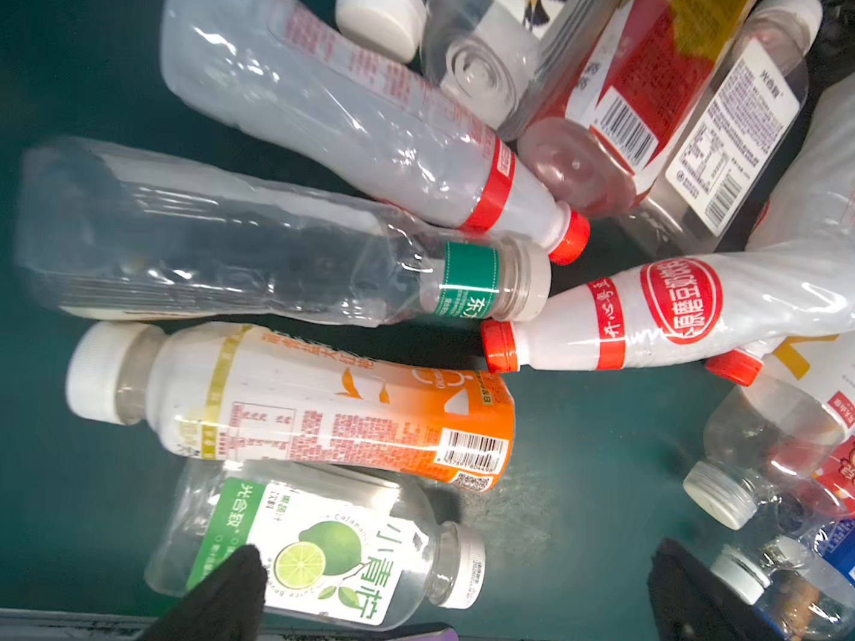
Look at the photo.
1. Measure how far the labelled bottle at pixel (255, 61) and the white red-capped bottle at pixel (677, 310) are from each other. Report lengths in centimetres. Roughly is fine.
21 centimetres
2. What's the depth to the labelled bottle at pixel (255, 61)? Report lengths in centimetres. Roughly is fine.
14 centimetres
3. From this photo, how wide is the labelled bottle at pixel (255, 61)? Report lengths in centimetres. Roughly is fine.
5 centimetres
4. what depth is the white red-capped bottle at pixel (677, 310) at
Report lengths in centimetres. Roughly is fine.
21 centimetres
